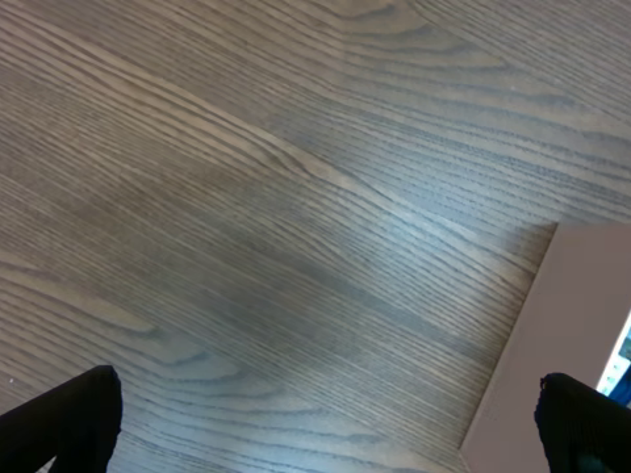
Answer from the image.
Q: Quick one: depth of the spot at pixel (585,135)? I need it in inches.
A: Close to 11.8 in.
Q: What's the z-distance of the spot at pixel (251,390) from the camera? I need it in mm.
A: I'd say 311 mm.
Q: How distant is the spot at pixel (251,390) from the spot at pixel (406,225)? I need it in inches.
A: 6.5 in
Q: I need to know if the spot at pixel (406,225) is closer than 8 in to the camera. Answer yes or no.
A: no
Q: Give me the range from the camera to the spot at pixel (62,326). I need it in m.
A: Somewhere near 0.313 m.
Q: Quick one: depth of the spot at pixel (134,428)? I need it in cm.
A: Depth: 31.5 cm.
